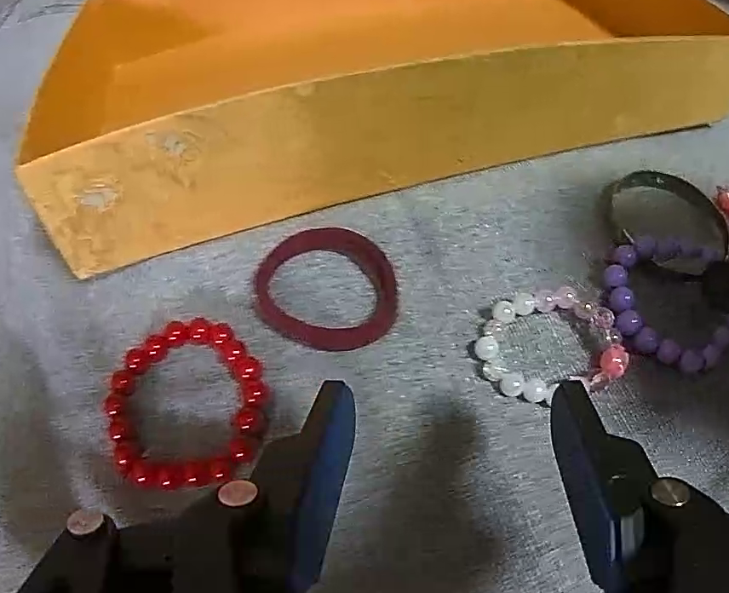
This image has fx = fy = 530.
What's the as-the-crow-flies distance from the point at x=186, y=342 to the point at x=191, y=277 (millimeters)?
~30 mm.

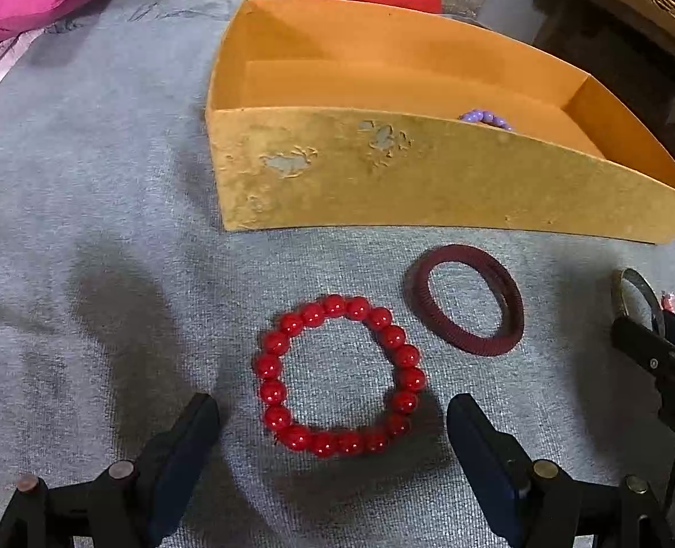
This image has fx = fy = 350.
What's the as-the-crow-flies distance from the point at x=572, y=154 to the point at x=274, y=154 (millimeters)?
~130 mm.

